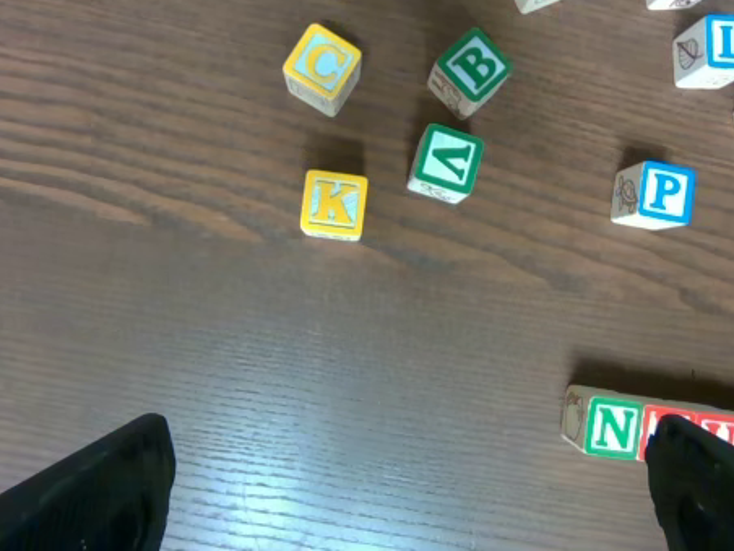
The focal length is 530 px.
Is pulling the block at (322, 69) to the left in the photo a way to move it away from the wooden cube at (473, 69)?
Answer: Yes.
If you nudge a selection box from the yellow-topped cube at (335, 190) to the wooden cube at (473, 69) on this image using arrow keys, do you press left or right?
Answer: Right.
